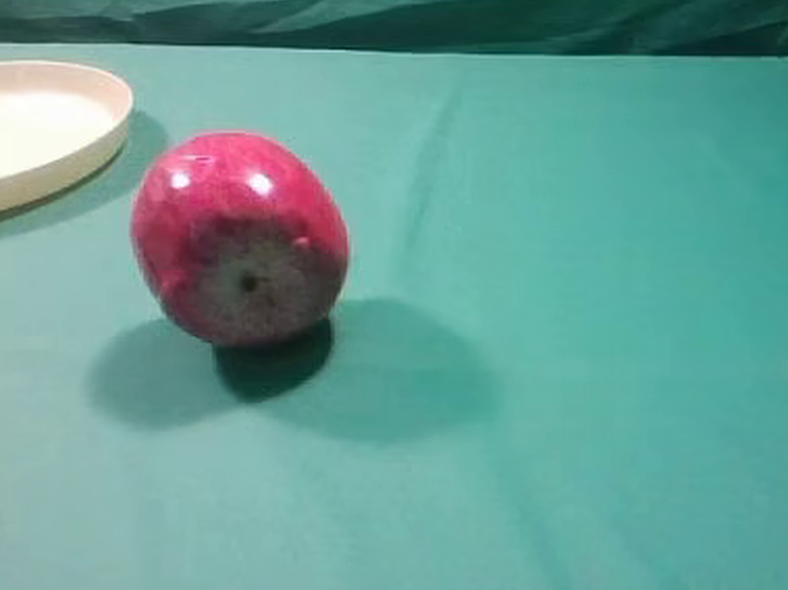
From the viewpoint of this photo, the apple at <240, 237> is 36.3 cm away.
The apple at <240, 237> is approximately 7.4 cm in width.
